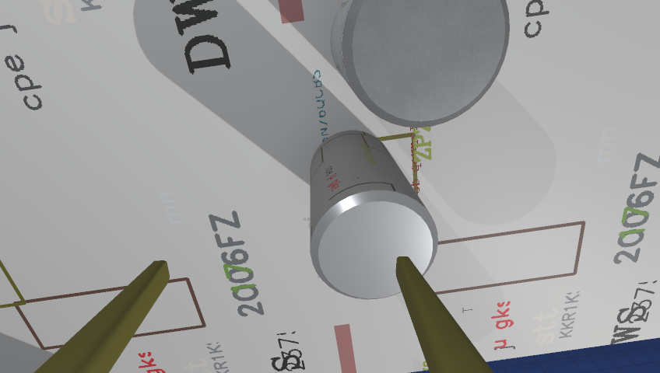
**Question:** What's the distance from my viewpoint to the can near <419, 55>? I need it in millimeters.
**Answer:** About 154 millimetres

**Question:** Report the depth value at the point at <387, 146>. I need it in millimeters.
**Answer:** About 285 millimetres

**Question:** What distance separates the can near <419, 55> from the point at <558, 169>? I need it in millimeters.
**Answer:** About 217 millimetres

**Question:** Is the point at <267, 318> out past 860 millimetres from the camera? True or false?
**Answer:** False

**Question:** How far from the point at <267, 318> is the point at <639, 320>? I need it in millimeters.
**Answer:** About 389 millimetres

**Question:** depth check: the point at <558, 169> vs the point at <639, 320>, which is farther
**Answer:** The point at <639, 320>

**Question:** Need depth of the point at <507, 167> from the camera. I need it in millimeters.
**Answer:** About 298 millimetres

